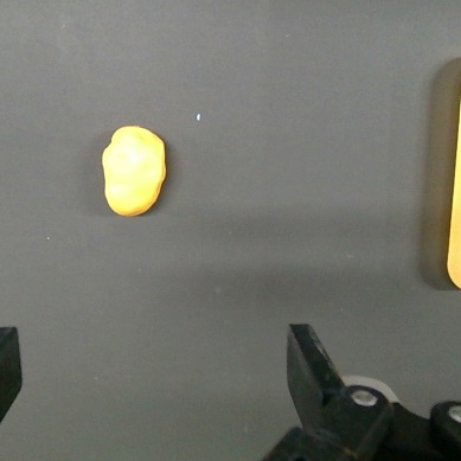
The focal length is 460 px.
**Compute the distance along the gripper's forward axis from the finger tips to the lumpy yellow potato.**
The lumpy yellow potato: 0.305m.

**Aligning with the lumpy yellow potato. Lateral correction? Vertical correction?**
Move 0.040m to the left and 0.062m up.

